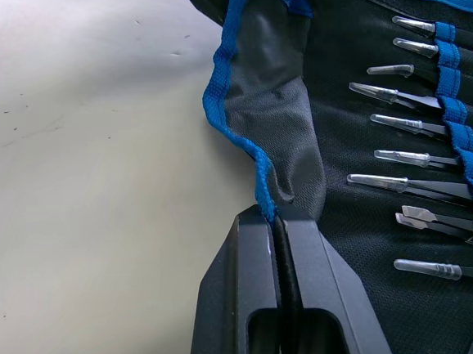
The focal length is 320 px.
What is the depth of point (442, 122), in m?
0.161
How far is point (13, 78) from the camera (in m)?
0.153
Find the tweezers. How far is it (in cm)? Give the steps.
Pixel: (449, 192)
Edges: (348, 175), (472, 195)
Apparent size = sqrt((472 - 348)^2 + (195 - 175)^2) = 126 px
Real size: about 5.4 cm
Depth = focal length * real size / apparent size = 320 * 5.4 / 126 = 13.7 cm
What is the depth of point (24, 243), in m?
0.110
